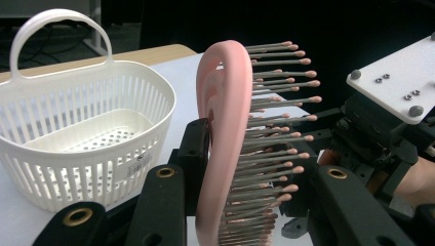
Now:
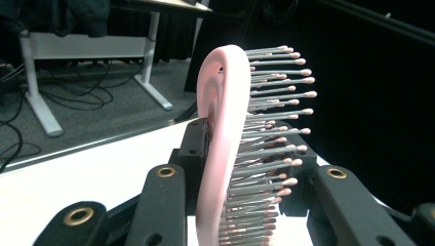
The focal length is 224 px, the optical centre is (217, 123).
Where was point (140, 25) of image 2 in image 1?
out of view
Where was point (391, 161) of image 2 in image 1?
[336, 99]
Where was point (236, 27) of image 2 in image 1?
out of view
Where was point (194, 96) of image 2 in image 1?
hidden
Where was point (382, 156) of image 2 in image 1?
[328, 95]
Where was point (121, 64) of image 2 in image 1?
[67, 28]
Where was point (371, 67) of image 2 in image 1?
[316, 9]
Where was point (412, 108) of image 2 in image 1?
[352, 46]
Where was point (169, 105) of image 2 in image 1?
hidden
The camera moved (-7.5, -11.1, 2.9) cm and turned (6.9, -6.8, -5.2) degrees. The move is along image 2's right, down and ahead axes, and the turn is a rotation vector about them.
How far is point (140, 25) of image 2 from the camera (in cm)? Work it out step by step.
Match in image 1: out of view, so can't triangulate
Depth ≈ 157.0 cm
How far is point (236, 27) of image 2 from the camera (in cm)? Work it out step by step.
Match in image 1: out of view, so can't triangulate
Depth ≈ 143.8 cm
